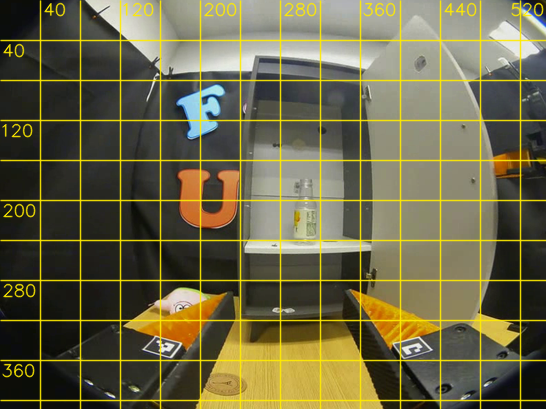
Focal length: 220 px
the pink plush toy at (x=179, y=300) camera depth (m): 0.57
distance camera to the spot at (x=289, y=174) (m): 0.77
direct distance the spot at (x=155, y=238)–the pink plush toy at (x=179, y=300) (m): 0.47
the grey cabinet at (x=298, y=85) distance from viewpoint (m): 0.63
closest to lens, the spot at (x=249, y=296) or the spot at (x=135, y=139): spot at (x=249, y=296)
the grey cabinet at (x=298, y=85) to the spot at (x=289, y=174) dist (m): 0.36
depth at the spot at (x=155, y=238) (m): 0.93
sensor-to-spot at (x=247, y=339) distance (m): 0.51
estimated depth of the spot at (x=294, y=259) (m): 0.74
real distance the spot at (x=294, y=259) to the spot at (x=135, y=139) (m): 0.96
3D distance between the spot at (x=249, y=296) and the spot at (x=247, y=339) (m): 0.15
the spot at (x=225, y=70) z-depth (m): 1.06
